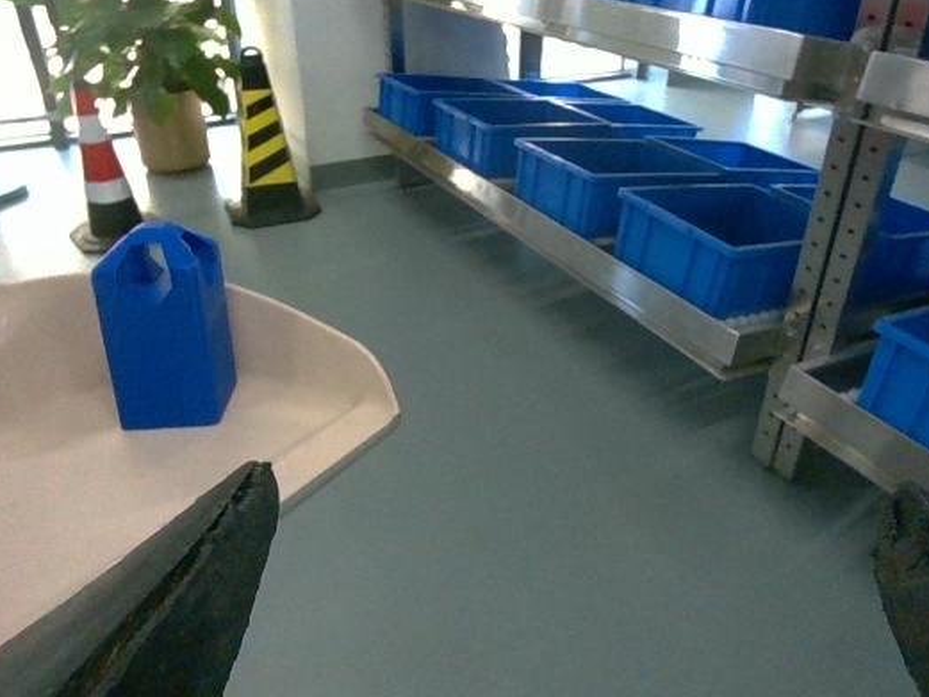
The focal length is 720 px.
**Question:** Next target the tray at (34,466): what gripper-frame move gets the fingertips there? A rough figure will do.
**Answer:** 22 cm to the left, 15 cm down, 14 cm forward

